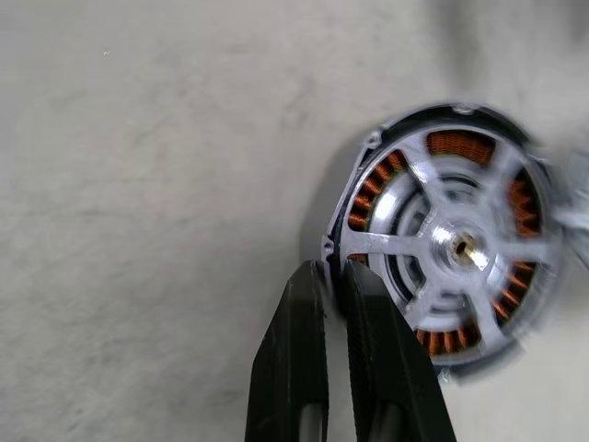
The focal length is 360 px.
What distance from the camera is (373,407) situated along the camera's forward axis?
62 millimetres

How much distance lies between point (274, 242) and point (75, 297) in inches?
2.19

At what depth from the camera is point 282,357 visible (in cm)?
6.7

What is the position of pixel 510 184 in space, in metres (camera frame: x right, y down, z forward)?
(0.072, -0.012, 0.118)

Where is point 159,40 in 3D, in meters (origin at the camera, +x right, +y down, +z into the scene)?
(-0.037, -0.051, 0.102)

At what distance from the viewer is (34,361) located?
89 millimetres

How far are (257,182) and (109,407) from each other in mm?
73

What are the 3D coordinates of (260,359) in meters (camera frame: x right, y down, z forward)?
(-0.006, 0.027, 0.071)

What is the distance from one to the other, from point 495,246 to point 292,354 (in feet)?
0.27

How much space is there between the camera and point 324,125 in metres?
0.12

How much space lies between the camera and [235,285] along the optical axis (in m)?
0.11

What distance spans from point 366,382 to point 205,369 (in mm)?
54

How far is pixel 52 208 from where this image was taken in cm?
9.2

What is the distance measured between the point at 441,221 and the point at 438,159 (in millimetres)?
19

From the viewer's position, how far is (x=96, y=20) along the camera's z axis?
0.319 feet

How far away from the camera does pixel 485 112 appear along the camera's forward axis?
0.379 ft

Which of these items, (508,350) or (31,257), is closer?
(31,257)

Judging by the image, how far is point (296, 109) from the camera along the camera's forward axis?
0.376 feet

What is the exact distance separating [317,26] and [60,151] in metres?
0.09
